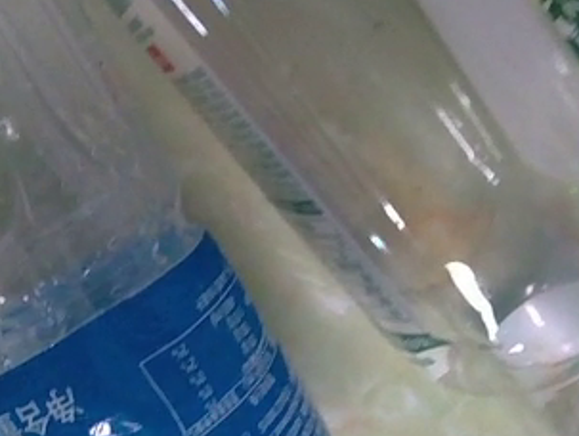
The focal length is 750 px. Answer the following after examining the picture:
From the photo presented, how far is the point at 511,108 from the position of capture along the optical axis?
0.486 ft

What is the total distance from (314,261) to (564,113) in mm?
71

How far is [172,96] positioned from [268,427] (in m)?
0.08

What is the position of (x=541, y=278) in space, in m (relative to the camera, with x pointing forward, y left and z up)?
(0.151, -0.050, -0.012)

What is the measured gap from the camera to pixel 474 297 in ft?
0.49

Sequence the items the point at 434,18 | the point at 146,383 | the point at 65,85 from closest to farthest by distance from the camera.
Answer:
the point at 146,383 < the point at 434,18 < the point at 65,85

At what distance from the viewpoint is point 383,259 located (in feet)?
0.48

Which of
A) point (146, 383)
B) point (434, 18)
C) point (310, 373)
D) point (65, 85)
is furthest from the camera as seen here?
point (310, 373)

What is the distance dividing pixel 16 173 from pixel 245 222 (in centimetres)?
5.6

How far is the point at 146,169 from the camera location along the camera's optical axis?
178 mm

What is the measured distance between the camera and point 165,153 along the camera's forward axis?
0.588 feet

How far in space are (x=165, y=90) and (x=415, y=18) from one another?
0.07 meters

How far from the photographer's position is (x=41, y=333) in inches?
4.79

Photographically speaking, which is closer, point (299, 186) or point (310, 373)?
point (299, 186)

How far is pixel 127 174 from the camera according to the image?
177mm

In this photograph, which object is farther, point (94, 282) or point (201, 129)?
point (201, 129)

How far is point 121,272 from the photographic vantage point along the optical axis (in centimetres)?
13.0

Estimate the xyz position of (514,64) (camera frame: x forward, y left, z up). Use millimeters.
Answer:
(148, -44, 30)

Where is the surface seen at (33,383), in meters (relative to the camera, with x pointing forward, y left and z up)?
(0.117, 0.041, -0.026)

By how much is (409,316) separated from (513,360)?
0.94 inches

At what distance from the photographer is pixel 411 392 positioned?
205mm

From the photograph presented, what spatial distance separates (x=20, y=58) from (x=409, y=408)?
0.13 m
